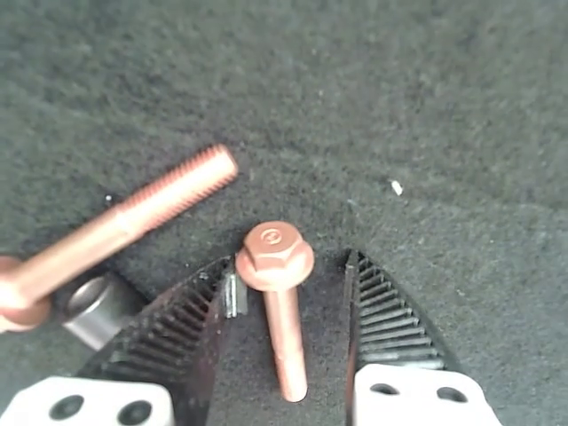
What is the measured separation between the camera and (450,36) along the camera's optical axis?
96 millimetres

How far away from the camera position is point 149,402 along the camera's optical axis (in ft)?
0.233

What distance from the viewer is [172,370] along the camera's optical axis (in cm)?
8.4

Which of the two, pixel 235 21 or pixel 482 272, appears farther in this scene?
pixel 482 272

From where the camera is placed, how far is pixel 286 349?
0.125 metres

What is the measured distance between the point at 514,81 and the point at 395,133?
1.23 inches

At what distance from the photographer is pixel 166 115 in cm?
9.9

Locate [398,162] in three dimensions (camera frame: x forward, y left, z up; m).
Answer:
(0.109, -0.033, 0.012)

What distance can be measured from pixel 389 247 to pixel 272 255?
1.52 inches

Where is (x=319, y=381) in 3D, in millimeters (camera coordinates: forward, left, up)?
(148, -16, -63)

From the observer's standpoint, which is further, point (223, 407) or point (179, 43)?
point (223, 407)

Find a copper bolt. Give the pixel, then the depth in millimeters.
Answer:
[276,301], 111 millimeters

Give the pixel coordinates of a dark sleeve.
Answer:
(88, 311)

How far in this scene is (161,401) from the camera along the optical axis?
7.1 cm

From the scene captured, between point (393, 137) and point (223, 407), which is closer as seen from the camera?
point (393, 137)

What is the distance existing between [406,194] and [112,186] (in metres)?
0.080

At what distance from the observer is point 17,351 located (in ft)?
0.412

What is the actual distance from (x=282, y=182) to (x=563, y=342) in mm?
119

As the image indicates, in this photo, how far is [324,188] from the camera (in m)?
0.112
